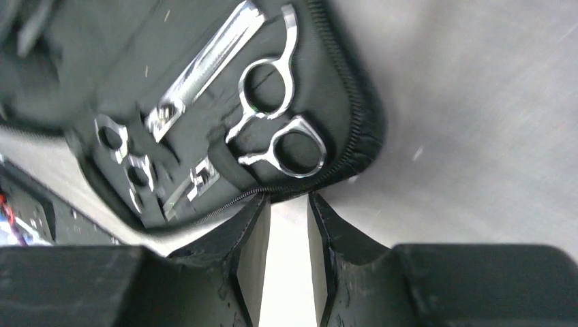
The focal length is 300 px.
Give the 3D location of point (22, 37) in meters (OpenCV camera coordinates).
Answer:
(-0.172, -0.082, 0.188)

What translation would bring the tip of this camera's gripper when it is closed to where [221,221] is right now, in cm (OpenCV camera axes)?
(-3.9, 1.8, 3.1)

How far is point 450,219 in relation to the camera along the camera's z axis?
12.5 cm

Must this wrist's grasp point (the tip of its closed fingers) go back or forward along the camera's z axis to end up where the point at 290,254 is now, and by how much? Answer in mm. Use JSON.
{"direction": "forward", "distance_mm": 30}

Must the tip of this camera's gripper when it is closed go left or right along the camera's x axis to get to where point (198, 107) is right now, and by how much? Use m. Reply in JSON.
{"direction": "left", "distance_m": 0.044}

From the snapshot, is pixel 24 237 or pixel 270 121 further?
pixel 24 237

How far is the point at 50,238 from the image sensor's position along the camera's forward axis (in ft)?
1.093

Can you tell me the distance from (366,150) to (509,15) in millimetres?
63

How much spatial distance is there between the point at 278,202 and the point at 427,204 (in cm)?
7.1

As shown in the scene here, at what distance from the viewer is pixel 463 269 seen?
0.107 feet

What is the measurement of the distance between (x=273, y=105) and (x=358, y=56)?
4.1cm

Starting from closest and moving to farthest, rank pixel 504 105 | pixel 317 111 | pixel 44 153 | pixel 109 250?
pixel 109 250, pixel 504 105, pixel 317 111, pixel 44 153

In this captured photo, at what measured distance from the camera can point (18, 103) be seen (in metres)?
0.222

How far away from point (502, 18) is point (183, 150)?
0.497ft

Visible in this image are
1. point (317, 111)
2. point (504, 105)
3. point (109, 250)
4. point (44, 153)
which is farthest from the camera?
point (44, 153)

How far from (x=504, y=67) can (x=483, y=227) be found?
0.064 m

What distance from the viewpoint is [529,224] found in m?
0.112

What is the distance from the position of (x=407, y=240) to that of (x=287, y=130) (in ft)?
0.253

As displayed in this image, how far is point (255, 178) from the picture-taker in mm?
152

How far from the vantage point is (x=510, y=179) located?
4.24 inches

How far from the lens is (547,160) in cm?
10.0

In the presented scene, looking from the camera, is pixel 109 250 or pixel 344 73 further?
pixel 344 73

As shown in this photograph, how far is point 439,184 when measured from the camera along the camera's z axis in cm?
12.0

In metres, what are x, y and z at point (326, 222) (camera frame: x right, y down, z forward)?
(0.012, 0.019, 0.099)

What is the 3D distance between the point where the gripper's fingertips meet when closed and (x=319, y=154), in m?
0.032

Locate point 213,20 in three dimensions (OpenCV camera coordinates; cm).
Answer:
(-3.3, -6.2, 12.5)

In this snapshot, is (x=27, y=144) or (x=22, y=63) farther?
(x=27, y=144)
